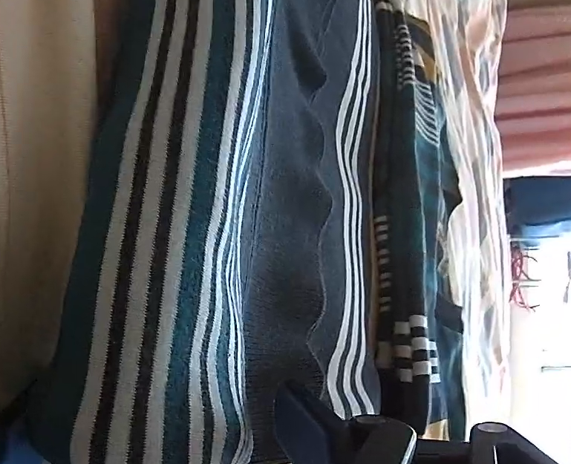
which nearer the surface at (162, 423) vs the surface at (428, 327): The surface at (162, 423)
which nearer the surface at (168, 367) vs the surface at (382, 372): The surface at (168, 367)
the surface at (120, 95) camera range: 5.4 inches
estimated depth of the surface at (79, 30): 5.2 inches
lens-to-surface at (209, 59) distance: 5.6 inches
